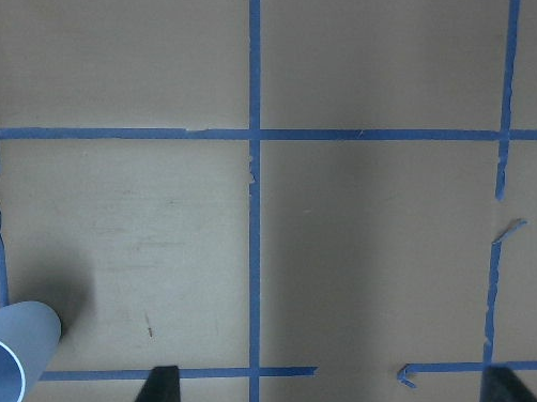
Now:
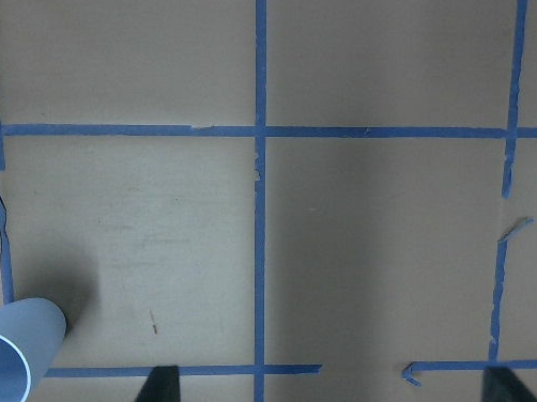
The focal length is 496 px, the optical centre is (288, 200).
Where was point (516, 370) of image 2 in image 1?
[515, 370]
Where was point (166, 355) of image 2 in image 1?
[161, 358]
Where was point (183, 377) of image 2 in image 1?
[180, 379]
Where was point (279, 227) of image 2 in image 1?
[274, 229]
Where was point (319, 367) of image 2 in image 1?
[314, 369]
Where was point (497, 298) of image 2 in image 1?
[492, 300]
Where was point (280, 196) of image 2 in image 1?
[275, 198]
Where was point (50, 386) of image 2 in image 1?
[45, 389]
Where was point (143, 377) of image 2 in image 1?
[139, 380]
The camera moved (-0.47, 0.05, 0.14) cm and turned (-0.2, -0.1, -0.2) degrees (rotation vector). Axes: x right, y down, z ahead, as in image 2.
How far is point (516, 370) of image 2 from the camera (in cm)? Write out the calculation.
Match in image 1: (515, 370)
Lens distortion: small
Corrected for the turn = (515, 370) rotated by (0.2, 0.1, 0.2) degrees = (515, 369)
Parallax in x = 515 − 516 = -1 px, too small to triangulate
Depth ≈ 51.6 cm
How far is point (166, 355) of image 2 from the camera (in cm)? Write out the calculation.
Match in image 1: (161, 358)
Lens distortion: small
Corrected for the turn = (161, 358) rotated by (0.2, 0.1, 0.2) degrees = (162, 356)
Parallax in x = 162 − 166 = -4 px, too small to triangulate
Depth ≈ 49.6 cm
